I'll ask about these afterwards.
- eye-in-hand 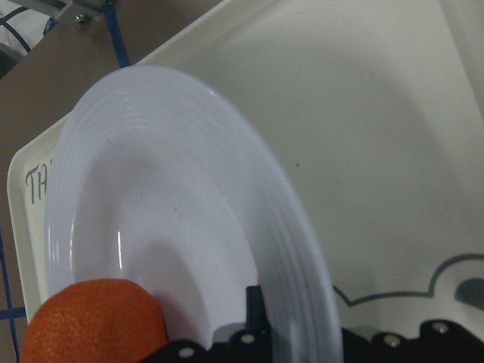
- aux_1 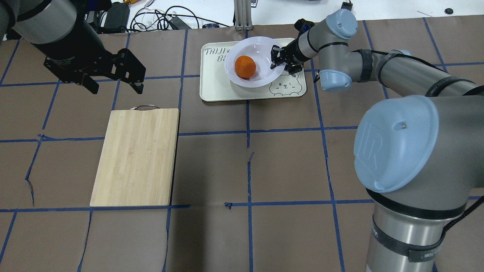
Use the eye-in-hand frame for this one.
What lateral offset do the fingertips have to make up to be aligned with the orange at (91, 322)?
Left by 8.2 centimeters
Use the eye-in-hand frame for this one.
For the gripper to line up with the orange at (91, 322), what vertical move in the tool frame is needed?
Down by 0.6 centimeters
